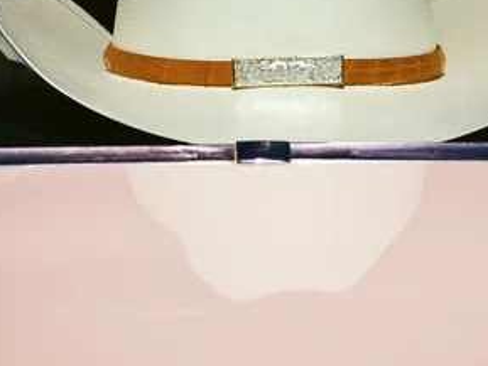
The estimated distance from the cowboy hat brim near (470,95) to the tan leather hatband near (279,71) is 10.4 centimeters.
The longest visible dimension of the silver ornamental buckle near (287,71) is 5.4 centimeters.
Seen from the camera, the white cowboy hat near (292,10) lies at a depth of 69.9 centimeters.
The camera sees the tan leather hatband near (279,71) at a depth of 68.9 centimeters.
